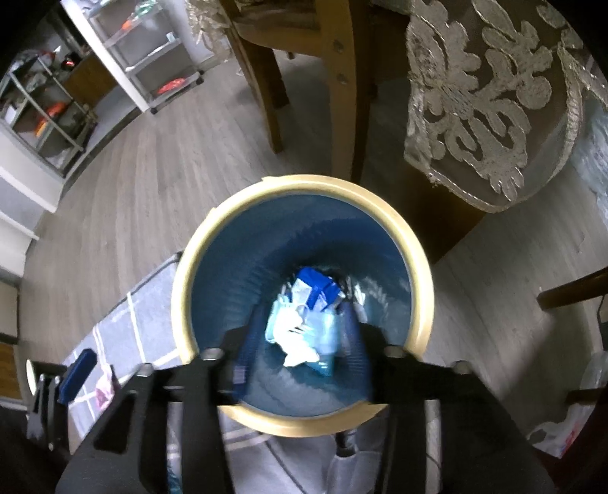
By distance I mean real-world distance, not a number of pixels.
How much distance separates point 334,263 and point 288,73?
34.69 inches

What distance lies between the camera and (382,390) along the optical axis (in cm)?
6.7

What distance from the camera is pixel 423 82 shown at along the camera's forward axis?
107mm

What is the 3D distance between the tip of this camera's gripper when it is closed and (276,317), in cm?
28.5

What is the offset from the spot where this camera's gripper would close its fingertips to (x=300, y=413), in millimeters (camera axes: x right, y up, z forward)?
(-6, -122, 59)

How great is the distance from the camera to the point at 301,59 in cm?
83.1

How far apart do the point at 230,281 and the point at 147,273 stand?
44.4 centimetres

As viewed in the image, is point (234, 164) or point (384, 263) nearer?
point (384, 263)

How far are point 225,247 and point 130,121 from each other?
154.2cm

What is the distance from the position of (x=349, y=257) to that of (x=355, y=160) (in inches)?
5.98

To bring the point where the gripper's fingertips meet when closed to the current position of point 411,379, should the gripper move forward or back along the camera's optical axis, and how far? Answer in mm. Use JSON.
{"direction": "back", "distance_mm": 64}

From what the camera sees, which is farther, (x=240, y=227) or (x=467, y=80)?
(x=240, y=227)

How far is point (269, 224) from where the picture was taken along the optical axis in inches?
11.57

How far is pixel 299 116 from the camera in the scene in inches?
26.19

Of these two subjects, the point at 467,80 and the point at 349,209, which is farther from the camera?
the point at 349,209

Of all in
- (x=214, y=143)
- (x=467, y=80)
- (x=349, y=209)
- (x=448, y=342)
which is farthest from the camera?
(x=214, y=143)

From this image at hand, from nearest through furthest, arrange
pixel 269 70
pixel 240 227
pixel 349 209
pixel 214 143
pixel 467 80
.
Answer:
1. pixel 467 80
2. pixel 349 209
3. pixel 240 227
4. pixel 269 70
5. pixel 214 143

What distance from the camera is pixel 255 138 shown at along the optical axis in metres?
0.663

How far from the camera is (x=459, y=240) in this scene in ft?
0.628

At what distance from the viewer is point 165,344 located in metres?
0.244

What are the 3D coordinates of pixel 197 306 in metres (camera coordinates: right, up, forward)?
(-0.123, -0.063, 0.242)

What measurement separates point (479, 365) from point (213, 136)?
3.320ft

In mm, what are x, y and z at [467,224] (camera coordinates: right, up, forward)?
(141, 22, 167)

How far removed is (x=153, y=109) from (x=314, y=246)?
1281mm

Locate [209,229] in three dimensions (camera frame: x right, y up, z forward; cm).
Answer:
(-10.7, 2.4, 24.8)

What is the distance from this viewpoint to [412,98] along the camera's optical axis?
13.4 cm

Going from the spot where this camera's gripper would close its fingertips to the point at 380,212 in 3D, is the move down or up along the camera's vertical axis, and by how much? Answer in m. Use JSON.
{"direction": "up", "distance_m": 0.073}
